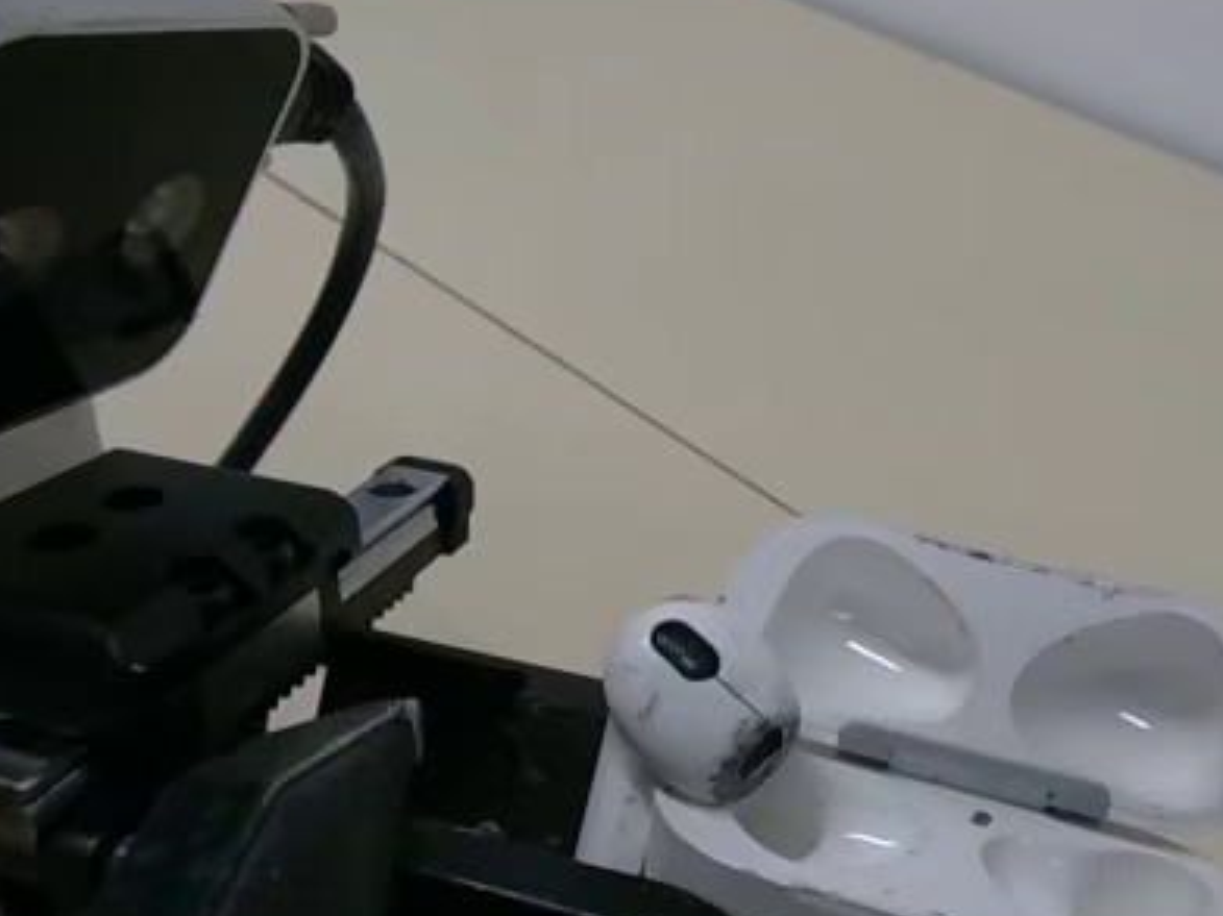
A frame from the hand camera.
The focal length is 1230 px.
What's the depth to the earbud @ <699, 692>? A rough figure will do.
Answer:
100 mm
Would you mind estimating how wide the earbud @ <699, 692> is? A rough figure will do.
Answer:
14 mm
